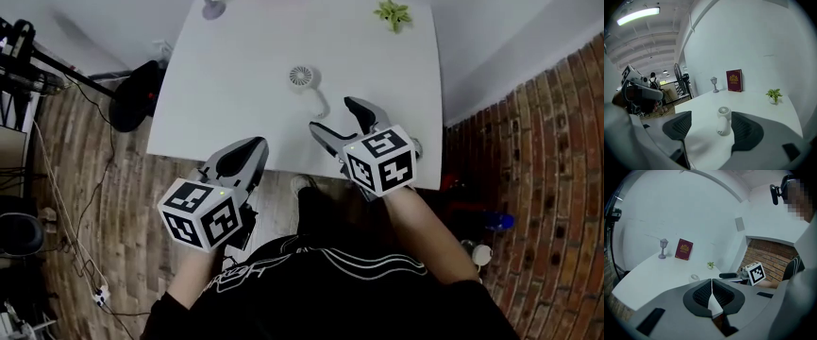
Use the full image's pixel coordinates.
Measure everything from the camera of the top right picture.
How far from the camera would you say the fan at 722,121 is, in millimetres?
191 millimetres
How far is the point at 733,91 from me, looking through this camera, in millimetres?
533 millimetres
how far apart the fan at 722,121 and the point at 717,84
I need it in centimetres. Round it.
61 centimetres
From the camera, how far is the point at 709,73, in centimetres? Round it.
85 centimetres
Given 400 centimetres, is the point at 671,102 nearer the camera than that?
yes
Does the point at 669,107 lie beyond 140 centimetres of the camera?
yes
